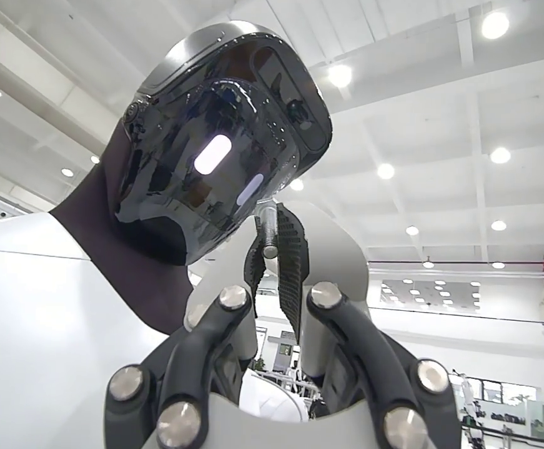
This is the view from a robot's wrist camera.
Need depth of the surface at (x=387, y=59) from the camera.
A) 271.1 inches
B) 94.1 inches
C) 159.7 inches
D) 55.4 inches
C) 159.7 inches
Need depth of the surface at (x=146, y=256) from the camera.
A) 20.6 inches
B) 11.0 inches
B) 11.0 inches
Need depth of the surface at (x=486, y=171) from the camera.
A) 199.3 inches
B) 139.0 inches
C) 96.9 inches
A) 199.3 inches
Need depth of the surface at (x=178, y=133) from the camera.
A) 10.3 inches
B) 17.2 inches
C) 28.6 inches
A) 10.3 inches
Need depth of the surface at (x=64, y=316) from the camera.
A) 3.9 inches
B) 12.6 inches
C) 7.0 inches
C) 7.0 inches
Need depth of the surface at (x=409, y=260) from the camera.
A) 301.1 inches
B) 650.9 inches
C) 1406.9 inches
A) 301.1 inches
